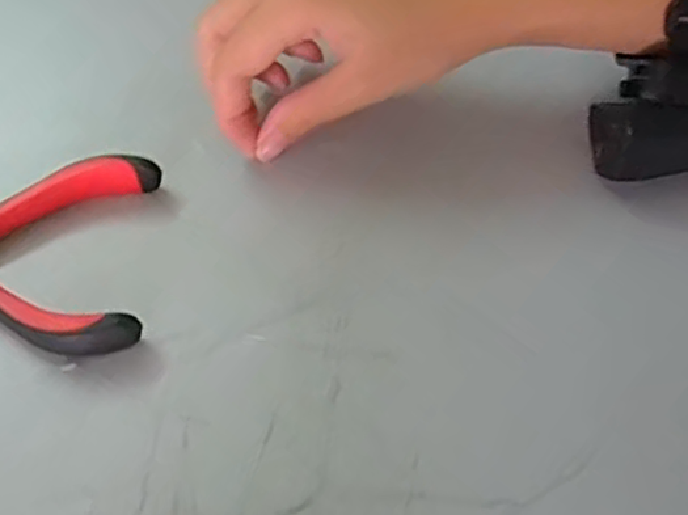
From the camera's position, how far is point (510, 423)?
25.3 centimetres

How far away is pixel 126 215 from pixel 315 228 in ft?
0.245

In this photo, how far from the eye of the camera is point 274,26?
0.906 ft

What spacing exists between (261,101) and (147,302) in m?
0.104

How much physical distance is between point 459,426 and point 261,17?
0.161m

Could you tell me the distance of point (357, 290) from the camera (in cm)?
27.5

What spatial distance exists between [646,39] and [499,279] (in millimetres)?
109

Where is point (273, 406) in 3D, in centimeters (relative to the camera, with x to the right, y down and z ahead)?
(-2.3, 4.8, 25.4)

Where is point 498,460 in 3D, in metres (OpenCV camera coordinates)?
(0.049, 0.063, 0.247)

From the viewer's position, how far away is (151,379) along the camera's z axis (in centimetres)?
25.9

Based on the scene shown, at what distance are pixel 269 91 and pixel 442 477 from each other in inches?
6.87

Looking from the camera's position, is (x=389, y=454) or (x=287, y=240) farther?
(x=287, y=240)

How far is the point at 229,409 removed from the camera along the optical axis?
253 mm

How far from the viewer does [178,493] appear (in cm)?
24.0

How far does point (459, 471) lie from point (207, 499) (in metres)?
0.078

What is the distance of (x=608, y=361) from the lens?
27.2 centimetres

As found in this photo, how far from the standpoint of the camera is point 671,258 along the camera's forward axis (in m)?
0.292

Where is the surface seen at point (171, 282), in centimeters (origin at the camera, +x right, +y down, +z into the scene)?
(-6.3, 0.9, 28.2)

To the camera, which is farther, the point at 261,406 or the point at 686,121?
the point at 686,121

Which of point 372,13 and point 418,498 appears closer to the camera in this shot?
point 418,498

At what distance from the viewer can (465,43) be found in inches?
11.45
